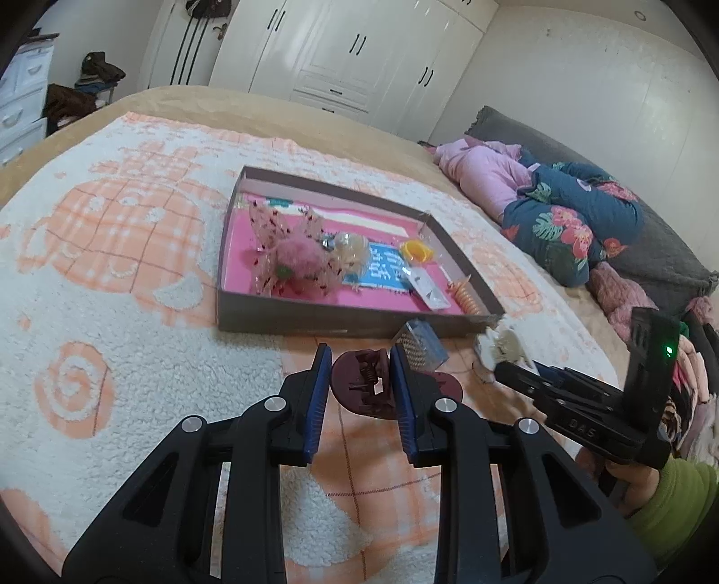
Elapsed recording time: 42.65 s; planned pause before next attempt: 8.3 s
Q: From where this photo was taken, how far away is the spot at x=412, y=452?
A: In camera coordinates, the spot at x=412, y=452 has a depth of 6.2 centimeters.
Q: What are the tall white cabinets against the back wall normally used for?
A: Storing clothes and belongings
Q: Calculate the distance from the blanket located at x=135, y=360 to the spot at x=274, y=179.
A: Between the blanket located at x=135, y=360 and the spot at x=274, y=179, the distance is 27.8 centimeters.
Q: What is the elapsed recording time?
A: The elapsed recording time is 42.65 s.
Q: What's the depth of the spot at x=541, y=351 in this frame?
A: The spot at x=541, y=351 sits 32.6 centimeters from the camera.
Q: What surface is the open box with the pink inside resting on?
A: The box is resting on a bed covered with a white and orange patterned bedspread.
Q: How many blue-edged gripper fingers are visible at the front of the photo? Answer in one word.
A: Two
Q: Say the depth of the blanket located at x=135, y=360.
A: The distance from the camera to the blanket located at x=135, y=360 is 12.5 centimeters.
